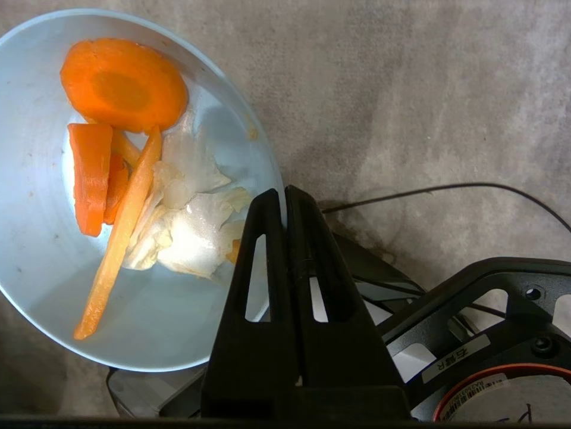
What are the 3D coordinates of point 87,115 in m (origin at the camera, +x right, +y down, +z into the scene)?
(-0.070, -0.035, 0.130)

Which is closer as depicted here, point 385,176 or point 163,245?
point 163,245

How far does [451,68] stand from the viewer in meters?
0.647

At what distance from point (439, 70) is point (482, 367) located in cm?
56.0

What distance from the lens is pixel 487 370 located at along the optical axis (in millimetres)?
202

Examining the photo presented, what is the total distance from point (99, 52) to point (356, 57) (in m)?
0.575

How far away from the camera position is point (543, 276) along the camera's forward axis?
216mm

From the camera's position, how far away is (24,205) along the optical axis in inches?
5.40

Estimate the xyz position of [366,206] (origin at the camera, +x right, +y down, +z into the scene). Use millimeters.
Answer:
(152, -14, 737)

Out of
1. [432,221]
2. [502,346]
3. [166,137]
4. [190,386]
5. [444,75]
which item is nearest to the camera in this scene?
[166,137]

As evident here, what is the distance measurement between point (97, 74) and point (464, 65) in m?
0.663

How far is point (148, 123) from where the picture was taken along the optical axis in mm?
134

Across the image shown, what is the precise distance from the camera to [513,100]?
0.677 metres

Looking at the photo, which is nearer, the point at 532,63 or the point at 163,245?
the point at 163,245

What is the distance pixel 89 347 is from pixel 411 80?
64.4 centimetres

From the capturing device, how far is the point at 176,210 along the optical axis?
144mm

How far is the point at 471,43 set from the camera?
2.080 feet

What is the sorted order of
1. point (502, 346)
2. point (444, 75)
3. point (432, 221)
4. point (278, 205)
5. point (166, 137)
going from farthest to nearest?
point (432, 221) → point (444, 75) → point (502, 346) → point (166, 137) → point (278, 205)

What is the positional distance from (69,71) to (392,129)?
624 mm

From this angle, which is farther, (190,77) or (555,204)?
(555,204)

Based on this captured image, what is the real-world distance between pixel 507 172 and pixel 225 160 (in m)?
0.726

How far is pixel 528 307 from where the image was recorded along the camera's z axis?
21.8 cm

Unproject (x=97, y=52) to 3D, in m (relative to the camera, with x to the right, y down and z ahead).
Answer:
(-0.059, -0.051, 0.116)
